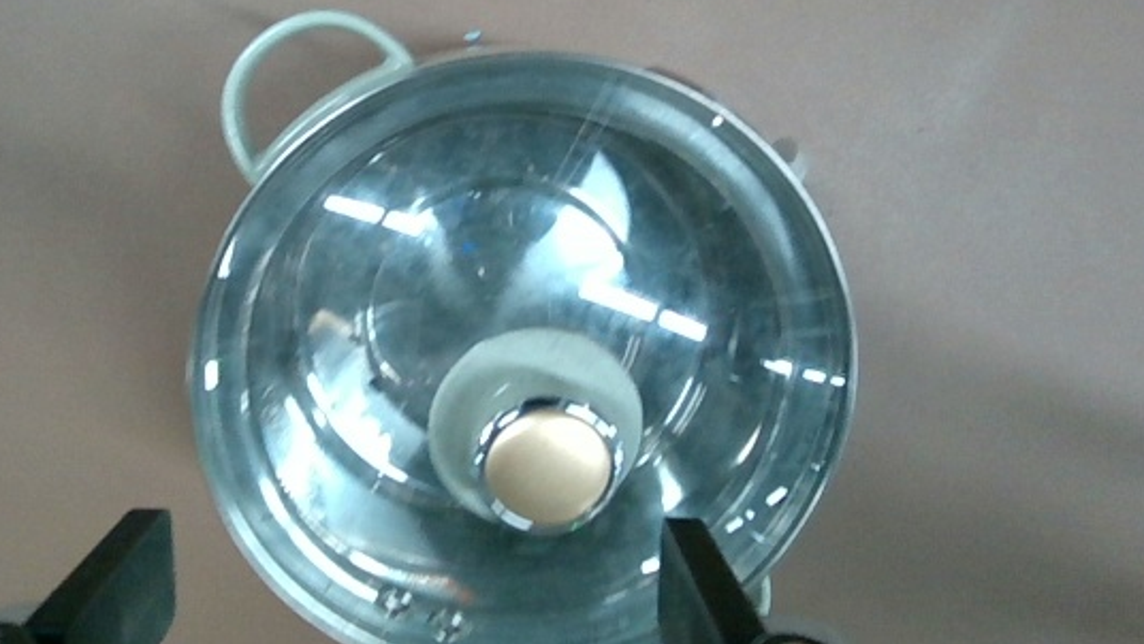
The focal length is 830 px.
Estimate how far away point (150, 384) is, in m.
0.429
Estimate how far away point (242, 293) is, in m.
0.293
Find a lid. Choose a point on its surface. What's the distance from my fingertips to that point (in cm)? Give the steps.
Where the fingertips would meet: pixel (417, 560), depth ≈ 16.4 cm
Lid: pixel (528, 314), depth ≈ 38.8 cm
Forward = object depth - fingertip depth = 38.8 - 16.4 = 22.4 cm
Right of the fingertips ≈ 3.8 cm
Down from the fingertips ≈ -3.1 cm
Straight-line distance = √(forward² + right² + down²) = √(22.4² + 3.8² + (-3.1)²) = 22.9 cm
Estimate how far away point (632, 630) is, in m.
0.307
